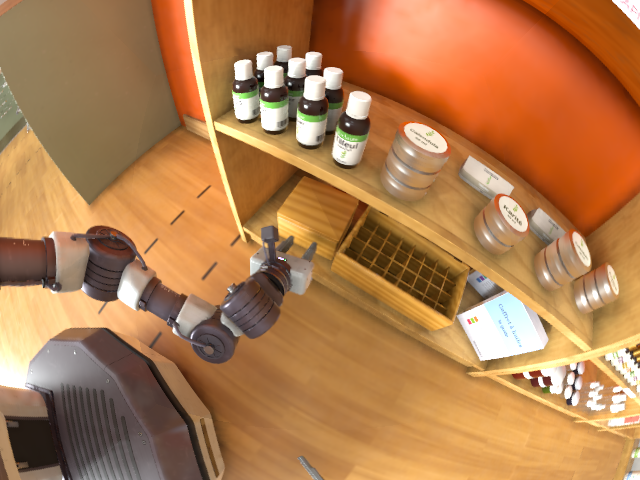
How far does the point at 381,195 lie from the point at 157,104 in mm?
1059

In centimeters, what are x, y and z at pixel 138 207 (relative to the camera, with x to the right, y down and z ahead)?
(-66.7, -11.9, 71.3)

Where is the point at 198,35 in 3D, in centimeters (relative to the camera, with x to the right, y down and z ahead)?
(-15.7, -26.4, 20.6)

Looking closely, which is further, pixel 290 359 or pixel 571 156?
pixel 290 359

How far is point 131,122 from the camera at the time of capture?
70.4 cm

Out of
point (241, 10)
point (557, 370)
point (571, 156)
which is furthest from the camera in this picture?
point (557, 370)

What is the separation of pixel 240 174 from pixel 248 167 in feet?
0.085

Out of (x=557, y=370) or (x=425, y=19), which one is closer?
(x=425, y=19)

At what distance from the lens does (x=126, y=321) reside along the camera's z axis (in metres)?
0.525

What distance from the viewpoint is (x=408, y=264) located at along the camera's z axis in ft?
1.907

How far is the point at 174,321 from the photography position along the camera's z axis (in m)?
0.300

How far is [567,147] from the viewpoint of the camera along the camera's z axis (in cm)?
25.9

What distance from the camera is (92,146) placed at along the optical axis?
590 mm

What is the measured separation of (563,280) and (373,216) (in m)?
0.442

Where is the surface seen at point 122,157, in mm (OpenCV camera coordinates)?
(-844, -353, 753)

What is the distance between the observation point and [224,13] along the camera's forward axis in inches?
8.20

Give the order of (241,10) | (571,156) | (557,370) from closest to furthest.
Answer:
(241,10) → (571,156) → (557,370)

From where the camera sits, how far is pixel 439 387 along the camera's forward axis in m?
0.531

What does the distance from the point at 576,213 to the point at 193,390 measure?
3.195ft

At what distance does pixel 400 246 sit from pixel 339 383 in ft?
1.261

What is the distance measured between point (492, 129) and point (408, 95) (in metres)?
0.181

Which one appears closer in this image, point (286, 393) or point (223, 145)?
point (223, 145)

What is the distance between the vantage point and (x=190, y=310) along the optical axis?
0.313 meters
